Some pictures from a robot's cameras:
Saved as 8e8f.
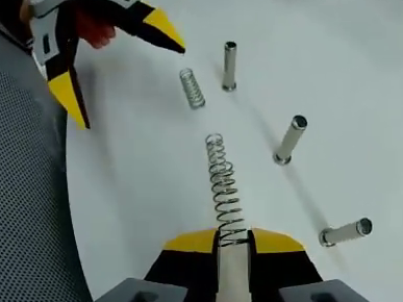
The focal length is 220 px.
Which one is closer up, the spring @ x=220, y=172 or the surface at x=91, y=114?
The spring @ x=220, y=172.
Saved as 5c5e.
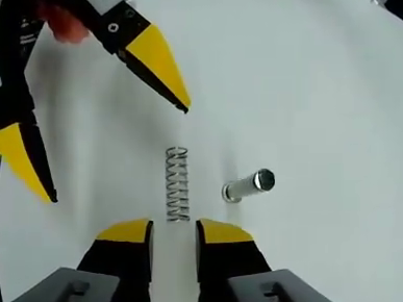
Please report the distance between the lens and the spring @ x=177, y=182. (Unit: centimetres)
Roughly 15.8 centimeters.
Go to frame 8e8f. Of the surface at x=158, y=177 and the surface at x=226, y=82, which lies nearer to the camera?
The surface at x=158, y=177.
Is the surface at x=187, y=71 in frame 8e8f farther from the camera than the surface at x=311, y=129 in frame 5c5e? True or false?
True.
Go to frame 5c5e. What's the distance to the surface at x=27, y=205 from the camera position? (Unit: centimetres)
Roughly 13.2 centimeters.
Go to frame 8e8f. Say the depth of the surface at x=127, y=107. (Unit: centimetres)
Roughly 24.0 centimeters.
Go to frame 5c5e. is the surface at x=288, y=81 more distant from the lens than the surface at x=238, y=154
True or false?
True.
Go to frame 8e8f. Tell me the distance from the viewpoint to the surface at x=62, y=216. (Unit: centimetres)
Roughly 20.0 centimeters.
